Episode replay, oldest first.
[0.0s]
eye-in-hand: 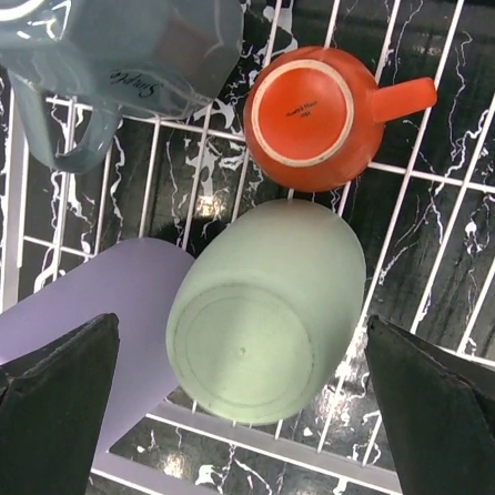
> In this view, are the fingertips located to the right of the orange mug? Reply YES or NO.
NO.
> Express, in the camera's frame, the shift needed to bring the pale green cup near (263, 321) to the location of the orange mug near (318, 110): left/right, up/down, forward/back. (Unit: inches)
Right: 0.8 in, then up: 2.9 in, then forward: 1.2 in.
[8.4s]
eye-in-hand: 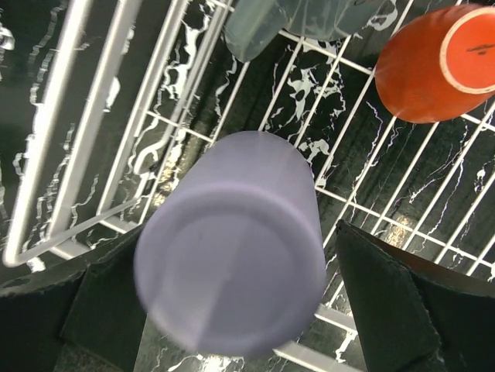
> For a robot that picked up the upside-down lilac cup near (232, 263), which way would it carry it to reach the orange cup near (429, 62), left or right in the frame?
Right.
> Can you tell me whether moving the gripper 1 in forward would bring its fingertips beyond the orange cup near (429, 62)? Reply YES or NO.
NO.
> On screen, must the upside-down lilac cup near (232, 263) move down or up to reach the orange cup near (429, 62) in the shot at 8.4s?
Up.
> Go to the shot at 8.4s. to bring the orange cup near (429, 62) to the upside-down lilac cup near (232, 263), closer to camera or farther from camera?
Closer.
